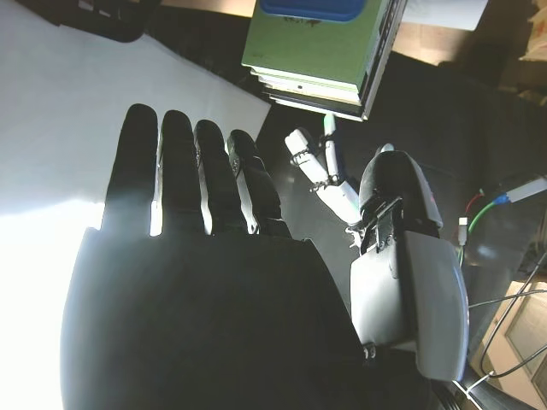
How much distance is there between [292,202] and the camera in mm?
954

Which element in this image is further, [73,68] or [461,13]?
[461,13]

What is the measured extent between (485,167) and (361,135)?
41.6cm

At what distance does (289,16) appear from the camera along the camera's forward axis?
42.4cm

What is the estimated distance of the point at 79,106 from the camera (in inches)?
15.25

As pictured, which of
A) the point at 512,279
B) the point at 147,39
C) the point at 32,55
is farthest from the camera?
the point at 512,279

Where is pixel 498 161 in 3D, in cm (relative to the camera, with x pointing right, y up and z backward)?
(70.2, 20.8, -90.4)

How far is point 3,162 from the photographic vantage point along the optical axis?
12.81 inches

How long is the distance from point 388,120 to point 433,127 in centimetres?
14.9

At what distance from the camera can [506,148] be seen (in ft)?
2.969

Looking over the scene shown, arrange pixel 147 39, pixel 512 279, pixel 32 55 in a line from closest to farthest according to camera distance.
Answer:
pixel 32 55 < pixel 147 39 < pixel 512 279

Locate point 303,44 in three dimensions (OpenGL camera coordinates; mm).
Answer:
(31, 262, -409)

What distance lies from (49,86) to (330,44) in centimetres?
37.4

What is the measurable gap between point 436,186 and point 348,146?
0.311 meters

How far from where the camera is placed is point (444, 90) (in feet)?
3.024

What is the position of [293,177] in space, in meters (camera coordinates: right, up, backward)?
(0.037, 0.159, -0.948)

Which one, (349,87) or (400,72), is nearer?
(349,87)

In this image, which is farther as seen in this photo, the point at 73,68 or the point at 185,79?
the point at 185,79

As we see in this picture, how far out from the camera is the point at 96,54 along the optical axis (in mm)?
385

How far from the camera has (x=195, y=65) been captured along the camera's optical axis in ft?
1.806

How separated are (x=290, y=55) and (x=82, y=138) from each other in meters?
0.326

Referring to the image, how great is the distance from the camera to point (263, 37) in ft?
1.400

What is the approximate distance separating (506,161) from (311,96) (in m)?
0.789
